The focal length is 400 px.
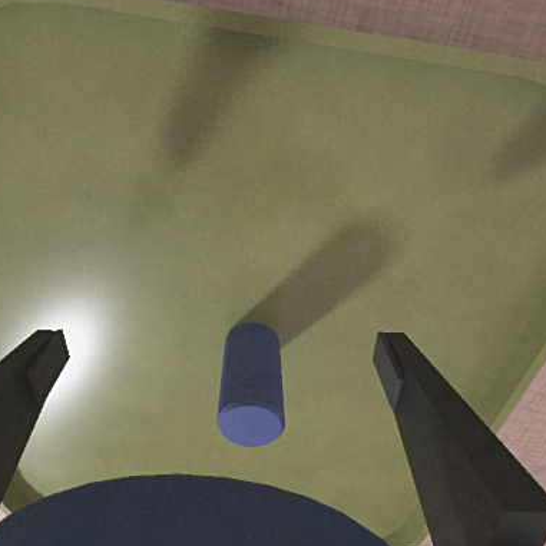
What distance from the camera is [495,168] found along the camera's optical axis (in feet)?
0.495

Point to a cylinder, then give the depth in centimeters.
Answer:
(251,387), 15.3 centimeters

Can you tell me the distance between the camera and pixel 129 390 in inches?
8.24

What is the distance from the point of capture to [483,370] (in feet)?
0.680

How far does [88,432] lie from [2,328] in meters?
0.080

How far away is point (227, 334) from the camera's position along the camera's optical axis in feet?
0.619

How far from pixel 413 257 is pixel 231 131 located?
0.300 ft

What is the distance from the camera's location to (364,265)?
172 mm

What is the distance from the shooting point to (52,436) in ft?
0.749

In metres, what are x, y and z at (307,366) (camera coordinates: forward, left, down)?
(0.203, -0.016, 0.045)

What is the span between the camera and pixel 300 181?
0.151m

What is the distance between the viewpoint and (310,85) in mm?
132

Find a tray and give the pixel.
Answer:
[247, 218]

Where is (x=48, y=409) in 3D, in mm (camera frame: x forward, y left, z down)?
(216, 125, 74)

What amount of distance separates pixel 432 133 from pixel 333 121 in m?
0.036
